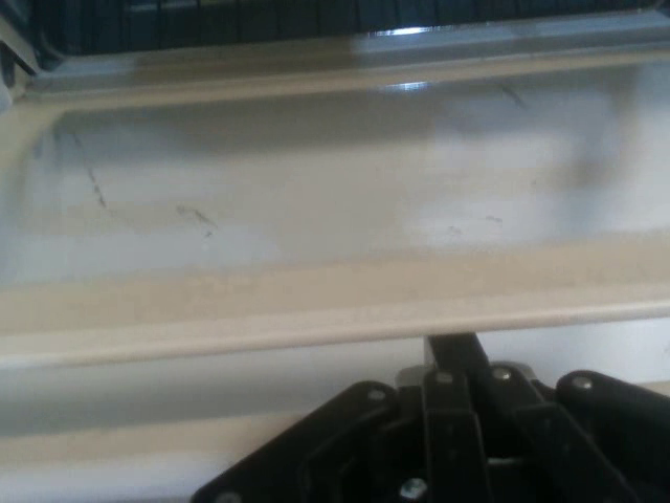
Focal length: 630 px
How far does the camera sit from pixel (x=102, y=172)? approximately 39.9 cm
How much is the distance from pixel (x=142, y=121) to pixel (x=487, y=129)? approximately 21.9 cm
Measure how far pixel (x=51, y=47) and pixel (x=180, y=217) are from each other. approximately 12.7 cm
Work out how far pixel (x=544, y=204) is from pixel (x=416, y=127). approximately 9.4 cm
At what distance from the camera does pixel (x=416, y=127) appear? approximately 40.5 cm
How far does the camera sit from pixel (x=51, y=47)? approximately 38.5 cm
